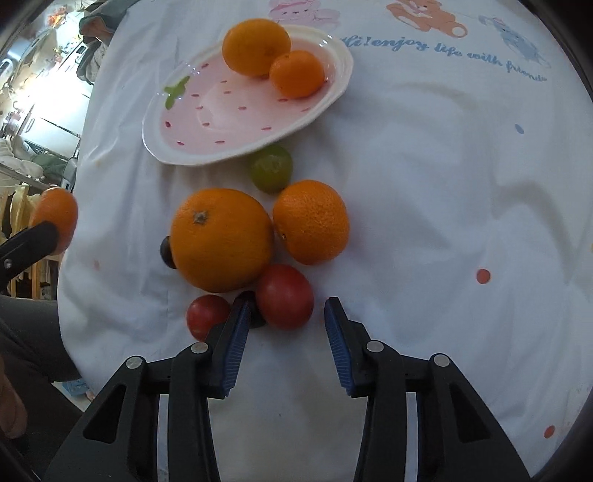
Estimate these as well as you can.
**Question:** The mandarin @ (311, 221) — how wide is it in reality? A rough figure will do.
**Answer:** Approx. 37 mm.

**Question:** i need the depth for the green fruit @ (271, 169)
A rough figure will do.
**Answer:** Approx. 136 mm.

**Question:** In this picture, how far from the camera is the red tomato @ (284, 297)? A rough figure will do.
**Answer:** Approx. 112 mm.

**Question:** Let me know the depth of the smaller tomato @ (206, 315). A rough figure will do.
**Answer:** Approx. 124 mm.

